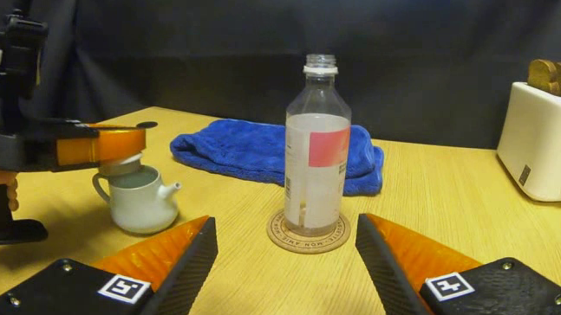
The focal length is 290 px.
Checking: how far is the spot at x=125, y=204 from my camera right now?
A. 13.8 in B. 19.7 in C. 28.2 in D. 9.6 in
D

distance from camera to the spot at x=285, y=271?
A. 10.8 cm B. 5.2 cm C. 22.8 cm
C

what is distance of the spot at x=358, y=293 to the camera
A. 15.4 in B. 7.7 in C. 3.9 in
B

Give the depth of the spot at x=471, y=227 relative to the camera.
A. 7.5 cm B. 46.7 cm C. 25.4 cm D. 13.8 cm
C

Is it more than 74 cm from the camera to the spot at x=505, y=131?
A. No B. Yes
A

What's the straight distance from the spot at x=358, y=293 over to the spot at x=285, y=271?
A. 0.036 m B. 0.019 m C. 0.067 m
C

